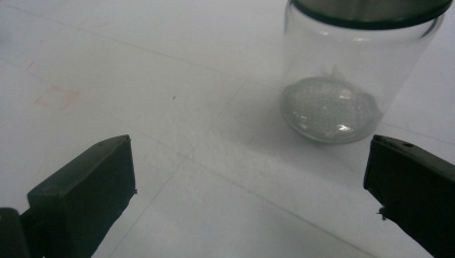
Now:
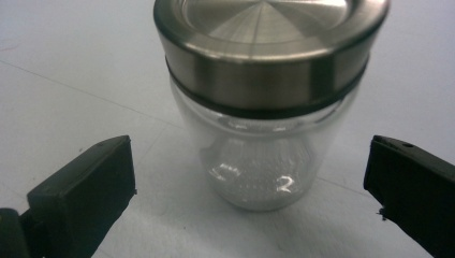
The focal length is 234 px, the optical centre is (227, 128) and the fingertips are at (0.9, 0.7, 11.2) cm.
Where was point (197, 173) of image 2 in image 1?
[276, 116]
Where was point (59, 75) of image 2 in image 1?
[147, 44]
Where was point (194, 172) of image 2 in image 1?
[273, 115]
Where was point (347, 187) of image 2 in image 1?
[409, 130]
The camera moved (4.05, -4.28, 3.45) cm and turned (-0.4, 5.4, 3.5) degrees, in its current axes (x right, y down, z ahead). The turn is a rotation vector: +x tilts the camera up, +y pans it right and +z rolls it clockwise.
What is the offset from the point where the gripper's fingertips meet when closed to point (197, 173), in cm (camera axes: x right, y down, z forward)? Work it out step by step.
Same point in image 1: (276, 116)
Lens distortion: small
With the camera's turn undone = (276, 116) rotated by (0.4, -5.4, -3.5) degrees = (253, 112)
Parallax in y = 112 - 173 = -61 px
Pixels from centre = 112 - 128 = -16 px
Depth = (focal length × move down - pixels from centre × move ahead) / parallax = (234 × (-4.28) - (-16) × 3.45) / (-61) = (-1001.52 - (-55.2)) / (-61) = -946.32 / (-61) = 15.5 cm
Right of the camera = (x - centre x) × depth / focal length = (197 - 227) × 15.5 / 234 = -2.0 cm
Down from the camera = (y - centre y) × depth / focal length = (173 - 128) × 15.5 / 234 = 3.0 cm
Offset = (right, down, depth) - fingertips = (-2.0, 3.0, 15.5) - (0.9, 0.7, 11.2) = (-2.9, 2.3, 4.3) cm
Between the fingers? no
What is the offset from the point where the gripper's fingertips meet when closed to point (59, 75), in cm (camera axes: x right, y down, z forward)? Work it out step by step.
Same point in image 1: (147, 44)
Lens distortion: small
With the camera's turn undone = (147, 44) rotated by (0.4, -5.4, -3.5) degrees = (116, 45)
Parallax in x = 116 - 59 = 57 px
Pixels from centre = 116 - 227 = -111 px
Depth = (focal length × move right - pixels from centre × move ahead) / parallax = (234 × 4.05 - (-111) × 3.45) / 57 = (947.7 - (-382.95)) / 57 = 1330.65 / 57 = 23.3 cm
Right of the camera ≈ -16.9 cm
Down from the camera ≈ -5.3 cm
Offset = (right, down, depth) - fingertips = (-16.9, -5.3, 23.3) - (0.9, 0.7, 11.2) = (-17.8, -6.0, 12.1) cm
Between the fingers? no
